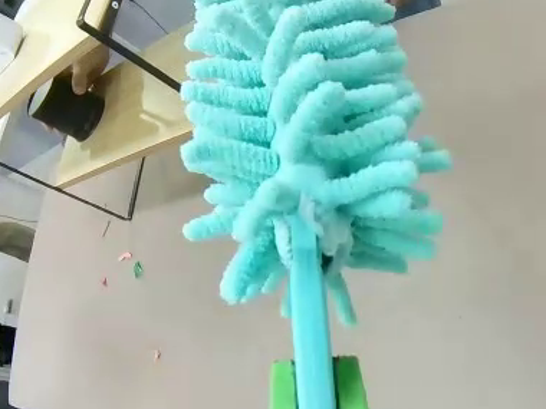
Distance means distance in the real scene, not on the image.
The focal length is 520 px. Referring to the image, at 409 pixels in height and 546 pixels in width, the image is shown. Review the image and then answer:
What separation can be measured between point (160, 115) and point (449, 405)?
0.538m

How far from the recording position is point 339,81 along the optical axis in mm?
154

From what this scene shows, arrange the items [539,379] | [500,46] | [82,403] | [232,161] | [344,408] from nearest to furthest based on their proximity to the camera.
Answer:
[344,408] → [232,161] → [539,379] → [500,46] → [82,403]

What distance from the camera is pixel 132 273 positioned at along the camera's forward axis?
1012 millimetres

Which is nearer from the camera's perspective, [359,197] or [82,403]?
[359,197]

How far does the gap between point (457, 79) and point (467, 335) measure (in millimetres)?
310

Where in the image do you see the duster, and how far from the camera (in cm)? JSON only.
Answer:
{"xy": [298, 98], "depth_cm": 14.9}

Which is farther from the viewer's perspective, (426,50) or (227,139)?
(426,50)

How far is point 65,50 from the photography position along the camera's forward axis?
546mm

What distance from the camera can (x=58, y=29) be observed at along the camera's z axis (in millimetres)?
601

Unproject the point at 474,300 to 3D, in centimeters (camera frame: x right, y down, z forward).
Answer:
(20.8, 9.7, 50.5)

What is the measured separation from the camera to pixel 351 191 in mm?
146

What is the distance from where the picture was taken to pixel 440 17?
67.0 cm

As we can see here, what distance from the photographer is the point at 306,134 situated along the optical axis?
0.147 metres

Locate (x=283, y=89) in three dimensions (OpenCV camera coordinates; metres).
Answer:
(0.003, -0.033, 0.148)

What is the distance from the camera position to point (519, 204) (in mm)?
503

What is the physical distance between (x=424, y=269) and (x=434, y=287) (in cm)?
2.6

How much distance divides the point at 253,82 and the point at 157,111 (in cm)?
61.2
